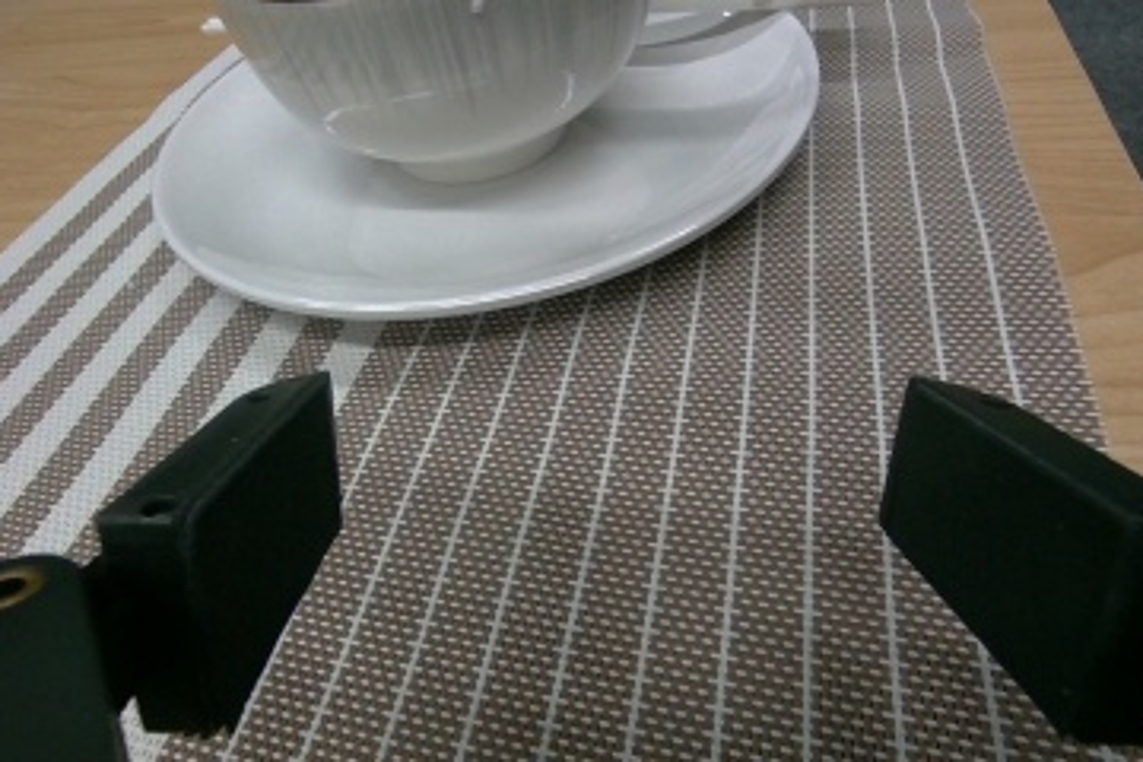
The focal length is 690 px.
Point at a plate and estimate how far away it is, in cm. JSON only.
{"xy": [303, 223], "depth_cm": 20.2}
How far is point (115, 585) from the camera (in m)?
0.063
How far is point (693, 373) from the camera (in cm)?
14.9
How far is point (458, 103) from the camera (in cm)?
15.8
